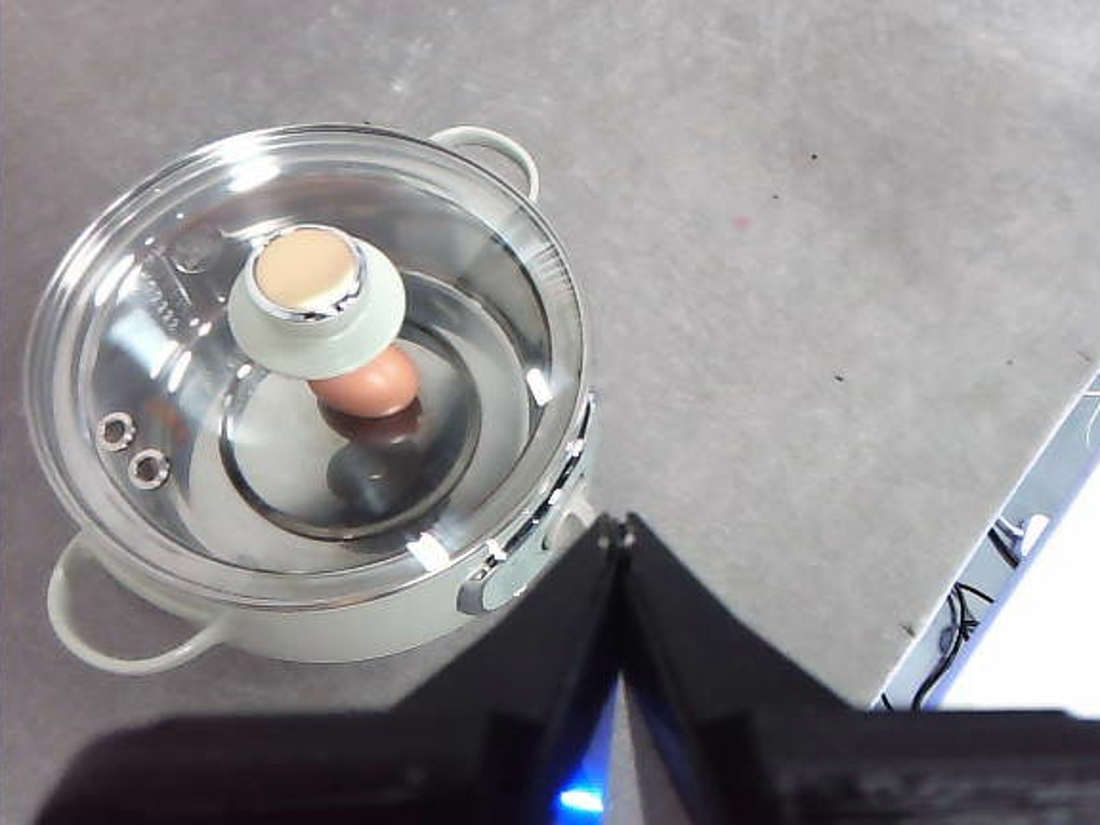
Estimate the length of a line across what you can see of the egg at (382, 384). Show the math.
Actual size ≈ 4.6 cm
Edges: (330, 408), (417, 370)
Size in pixels = √((417 − 330)² + (408 − 370)²) = 95 px
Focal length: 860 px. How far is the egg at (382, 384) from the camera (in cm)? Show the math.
Distance from the camera = focal length × actual size ÷ size in pixels = 860 × 4.6 ÷ 95 = 41.6 cm
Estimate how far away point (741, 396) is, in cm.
56.2
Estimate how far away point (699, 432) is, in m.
0.546
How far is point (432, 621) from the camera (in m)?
0.409
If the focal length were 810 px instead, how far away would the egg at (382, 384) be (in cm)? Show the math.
Distance from the camera = focal length × actual size ÷ size in pixels = 810 × 4.6 ÷ 95 = 39.2 cm
